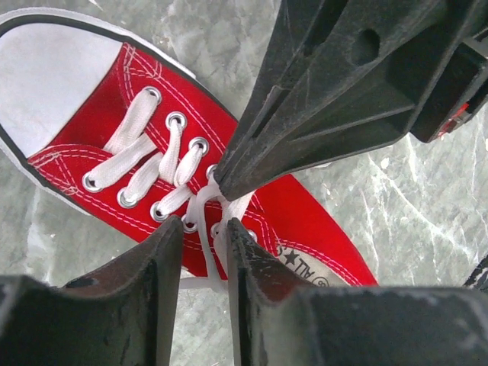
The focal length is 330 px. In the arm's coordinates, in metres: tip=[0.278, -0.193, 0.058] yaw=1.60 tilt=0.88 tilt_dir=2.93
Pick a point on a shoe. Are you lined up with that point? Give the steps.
Shoe: pixel (103, 118)
Spot straight below the gripper: (201, 221)
Offset right in the image: about -0.045 m
Offset up in the image: about 0.046 m
Image right, in the arm's axes = (cos(yaw), sin(yaw)) = (cos(1.60), sin(1.60)) = (-0.029, 1.000)
Image up, in the arm's axes = (-sin(yaw), cos(yaw)) = (-1.000, -0.029)
Move = offset right * image right + offset up * image up = -0.045 * (-0.029, 1.000) + 0.046 * (-1.000, -0.029) = (-0.045, -0.046) m
Goal = tip + move = (0.278, -0.193) + (-0.045, -0.046) = (0.233, -0.239) m
Length of the move = sqrt((-0.045)^2 + (-0.046)^2) = 0.064 m
Lined up (within 0.02 m)? 0.064 >= 0.02, so no
